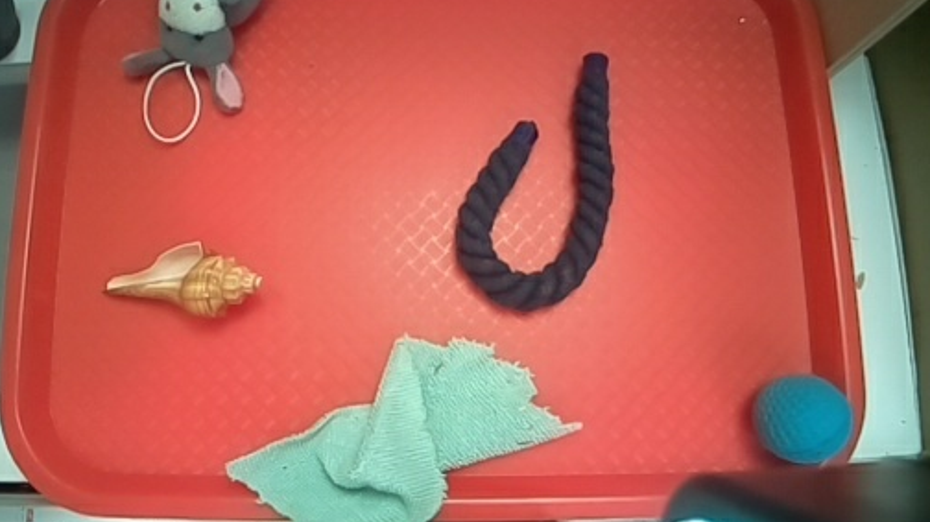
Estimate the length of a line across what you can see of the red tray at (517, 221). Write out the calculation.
True size ≈ 39.2 cm
Opposite edges: (13, 221), (846, 221)
Size in pixels = 846 − 13 = 833 px
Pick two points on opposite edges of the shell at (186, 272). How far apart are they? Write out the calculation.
True size ≈ 3.0 cm
Opposite edges: (178, 306), (194, 242)
Size in pixels = √((194 − 178)² + (306 − 242)²) = 66 px
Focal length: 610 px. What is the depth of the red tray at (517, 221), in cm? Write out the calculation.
Depth = focal length × true size ÷ size in pixels = 610 × 39.2 ÷ 833 = 28.7 cm
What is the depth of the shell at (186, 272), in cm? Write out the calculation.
Depth = focal length × true size ÷ size in pixels = 610 × 3.0 ÷ 66 = 27.7 cm
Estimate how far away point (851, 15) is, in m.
0.271
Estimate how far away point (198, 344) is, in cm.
28.1
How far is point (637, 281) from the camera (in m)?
0.285
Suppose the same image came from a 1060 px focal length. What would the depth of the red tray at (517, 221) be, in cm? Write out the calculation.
Depth = focal length × true size ÷ size in pixels = 1060 × 39.2 ÷ 833 = 49.9 cm
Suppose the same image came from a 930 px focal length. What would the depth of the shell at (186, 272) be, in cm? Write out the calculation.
Depth = focal length × true size ÷ size in pixels = 930 × 3.0 ÷ 66 = 42.3 cm
